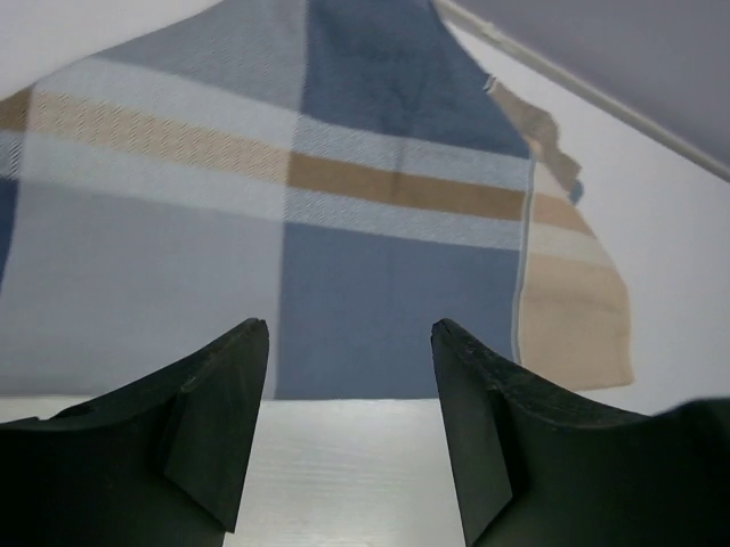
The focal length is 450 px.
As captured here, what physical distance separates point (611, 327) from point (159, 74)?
0.452 meters

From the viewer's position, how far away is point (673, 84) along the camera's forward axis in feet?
1.706

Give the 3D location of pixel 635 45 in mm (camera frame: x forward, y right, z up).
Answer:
(476, 289, 254)

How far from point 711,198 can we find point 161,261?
27.07 inches

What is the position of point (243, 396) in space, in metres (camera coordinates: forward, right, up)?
(0.122, -0.034, -0.032)

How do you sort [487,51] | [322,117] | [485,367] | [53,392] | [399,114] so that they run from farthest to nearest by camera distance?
[487,51]
[399,114]
[322,117]
[53,392]
[485,367]

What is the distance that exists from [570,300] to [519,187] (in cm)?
11.8

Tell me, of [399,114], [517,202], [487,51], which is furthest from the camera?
[487,51]

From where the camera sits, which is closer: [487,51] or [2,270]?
[2,270]

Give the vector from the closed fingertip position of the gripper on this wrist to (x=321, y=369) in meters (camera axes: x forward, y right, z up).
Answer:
(0.155, -0.026, -0.045)

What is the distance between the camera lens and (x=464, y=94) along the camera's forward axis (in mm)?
422

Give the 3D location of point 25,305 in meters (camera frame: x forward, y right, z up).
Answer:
(0.241, -0.187, -0.014)

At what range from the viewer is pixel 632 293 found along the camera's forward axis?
0.475m

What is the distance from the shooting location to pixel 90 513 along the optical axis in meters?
0.061

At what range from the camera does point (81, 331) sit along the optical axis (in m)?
0.249

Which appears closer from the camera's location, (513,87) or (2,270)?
(2,270)

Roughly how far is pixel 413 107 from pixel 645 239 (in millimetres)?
322

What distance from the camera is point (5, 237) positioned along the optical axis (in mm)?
242

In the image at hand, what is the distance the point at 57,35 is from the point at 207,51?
0.295 ft

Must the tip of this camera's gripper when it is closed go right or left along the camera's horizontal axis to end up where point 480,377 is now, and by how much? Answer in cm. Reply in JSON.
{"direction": "right", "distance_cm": 3.0}

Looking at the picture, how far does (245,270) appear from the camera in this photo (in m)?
0.295

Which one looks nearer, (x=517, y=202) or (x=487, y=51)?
(x=517, y=202)

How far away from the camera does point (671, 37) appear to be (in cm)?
46.1

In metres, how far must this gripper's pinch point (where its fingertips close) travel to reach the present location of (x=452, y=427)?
0.046

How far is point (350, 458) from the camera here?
0.988 feet

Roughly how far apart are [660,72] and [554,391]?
576 mm

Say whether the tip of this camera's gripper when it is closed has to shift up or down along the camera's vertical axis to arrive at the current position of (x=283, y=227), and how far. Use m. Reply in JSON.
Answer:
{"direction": "up", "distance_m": 0.053}
